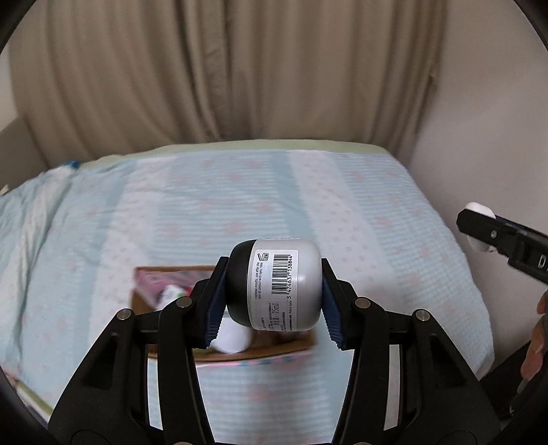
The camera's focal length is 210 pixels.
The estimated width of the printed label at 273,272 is 2 cm.
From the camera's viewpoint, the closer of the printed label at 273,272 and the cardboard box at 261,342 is the printed label.
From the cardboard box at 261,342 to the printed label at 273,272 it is 34 cm.
